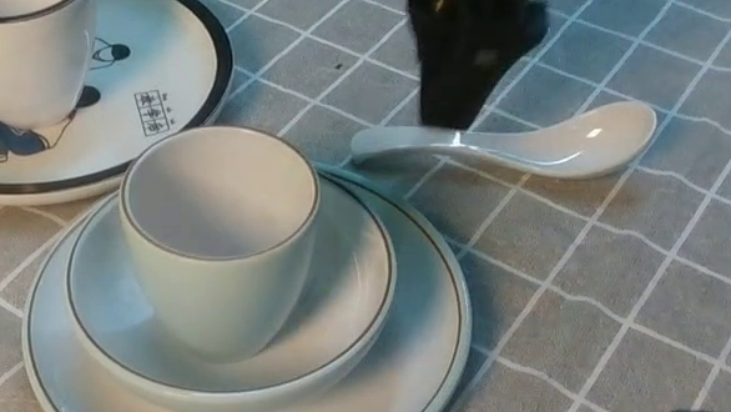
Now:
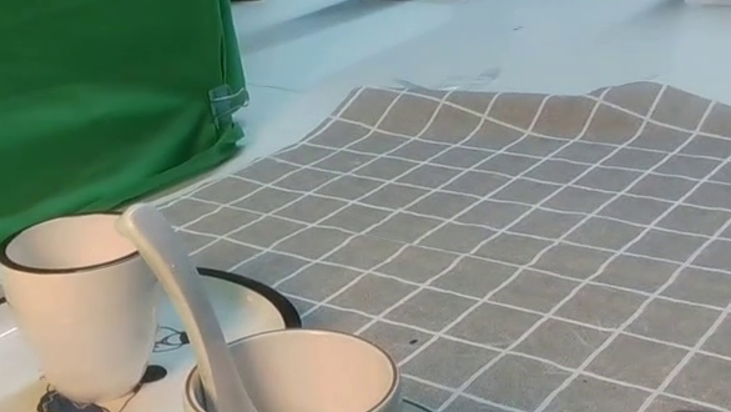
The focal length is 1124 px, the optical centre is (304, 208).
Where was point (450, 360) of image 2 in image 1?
[373, 90]
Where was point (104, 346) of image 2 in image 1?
[37, 77]
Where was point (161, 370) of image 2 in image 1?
[96, 92]
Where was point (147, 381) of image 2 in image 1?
[83, 106]
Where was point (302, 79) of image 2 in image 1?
out of view
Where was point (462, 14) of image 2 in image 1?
out of view
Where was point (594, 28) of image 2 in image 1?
out of view
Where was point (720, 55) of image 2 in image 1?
out of view
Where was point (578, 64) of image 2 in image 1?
out of view
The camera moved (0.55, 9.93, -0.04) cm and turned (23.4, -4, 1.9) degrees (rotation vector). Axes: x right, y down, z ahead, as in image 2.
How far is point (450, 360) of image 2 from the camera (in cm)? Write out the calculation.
In image 1: (373, 90)
Lens distortion: small
Corrected for the turn = (373, 90) rotated by (-23.4, 4, -1.9) degrees = (462, 558)
Shift in y = 558 - 360 = 198 px
Pixels from centre = 558 - 208 = 350 px
Depth = (focal length * move down - pixels from centre * move ahead) / shift = (1124 * 9.93 - 350 * (-0.04)) / 198 = (11161.32 - (-14)) / 198 = 11175.32 / 198 = 56.4 cm
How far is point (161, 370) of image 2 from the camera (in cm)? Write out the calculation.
In image 1: (96, 92)
Lens distortion: small
Corrected for the turn = (96, 92) rotated by (-23.4, 4, -1.9) degrees = (174, 567)
Shift in y = 567 - 370 = 197 px
Pixels from centre = 567 - 208 = 359 px
Depth = (focal length * move down - pixels from centre * move ahead) / shift = (1124 * 9.93 - 359 * (-0.04)) / 197 = (11161.32 - (-14.36)) / 197 = 11175.68 / 197 = 56.7 cm
